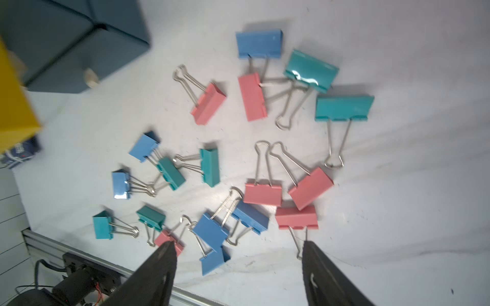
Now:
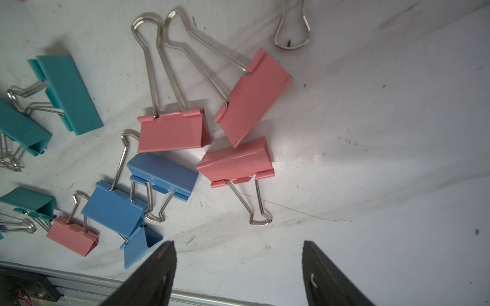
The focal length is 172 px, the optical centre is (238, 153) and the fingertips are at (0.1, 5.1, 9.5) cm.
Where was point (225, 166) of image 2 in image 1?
[290, 218]
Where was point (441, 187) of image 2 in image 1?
[422, 255]
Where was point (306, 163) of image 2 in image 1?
[337, 224]
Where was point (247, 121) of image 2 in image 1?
[307, 198]
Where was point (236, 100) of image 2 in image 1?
[302, 186]
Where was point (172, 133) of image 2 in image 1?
[263, 195]
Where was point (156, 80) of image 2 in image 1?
[258, 167]
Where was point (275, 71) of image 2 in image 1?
[324, 177]
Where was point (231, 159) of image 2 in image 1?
[295, 215]
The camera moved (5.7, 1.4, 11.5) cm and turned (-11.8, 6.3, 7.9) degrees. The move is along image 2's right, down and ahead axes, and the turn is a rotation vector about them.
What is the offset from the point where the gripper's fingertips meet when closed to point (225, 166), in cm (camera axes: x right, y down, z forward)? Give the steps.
Same point in image 1: (290, 218)
Lens distortion: small
Corrected for the turn = (290, 218) rotated by (11.8, -6.3, -7.9) degrees = (273, 173)
Disparity in x = 273 - 225 = 48 px
Pixels from centre = 273 - 238 = 35 px
Depth = (focal length * move right - pixels from centre * move ahead) / disparity = (172 * 5.7 - 35 * 11.5) / 48 = (980.4 - 402.5) / 48 = 577.9 / 48 = 12.0 cm
Right of the camera = (x - centre x) * depth / focal length = (225 - 238) * 12.0 / 172 = -0.9 cm
Down from the camera = (y - centre y) * depth / focal length = (166 - 153) * 12.0 / 172 = 0.9 cm
Offset = (right, down, depth) - fingertips = (-0.9, 0.9, 12.0) - (0.1, 5.1, 9.5) = (-1.0, -4.2, 2.5) cm
Between the fingers? no
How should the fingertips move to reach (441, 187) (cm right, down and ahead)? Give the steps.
Same point in image 1: (422, 255)
Lens distortion: small
Corrected for the turn = (422, 255) rotated by (11.8, -6.3, -7.9) degrees = (382, 185)
Disparity in x = 382 - 441 = -59 px
Pixels from centre = 382 - 238 = 144 px
Depth = (focal length * move right - pixels from centre * move ahead) / disparity = (172 * 5.7 - 144 * 11.5) / (-59) = (980.4 - 1656) / (-59) = -675.6 / (-59) = 11.5 cm
Right of the camera ≈ 13.6 cm
Down from the camera ≈ 2.1 cm
Offset = (right, down, depth) - fingertips = (13.6, 2.1, 11.5) - (0.1, 5.1, 9.5) = (13.5, -3.0, 2.0) cm
Between the fingers? no
